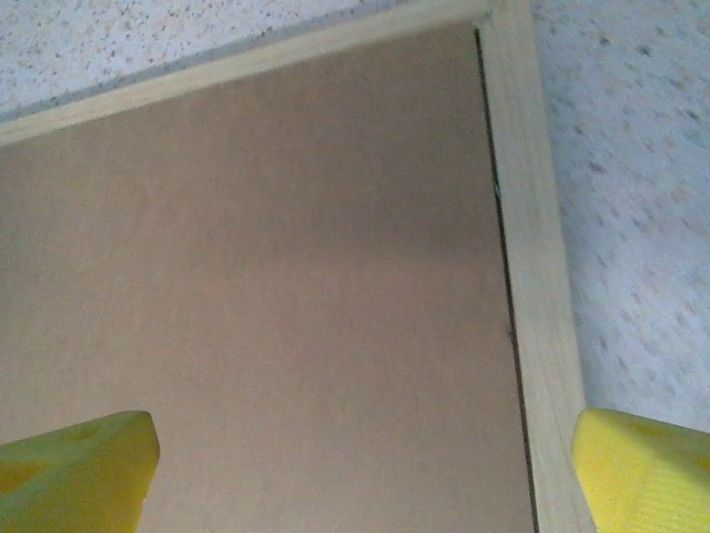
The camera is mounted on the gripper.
What depth does the camera see the table near [632, 201] at? No need to be exact.
155 mm, roughly.
depth from camera for the board near [279, 278]
No need to be exact.
It's 181 mm away.
what is distance of pixel [646, 180] to the camera
No need to be exact.
I'd say 155 mm.
From where the camera sits, does pixel [365, 309] lie nearer than pixel [162, 211]?
yes
Which is the more distant of pixel [608, 305] and pixel [174, 143]?
Pixel [174, 143] is the more distant one.
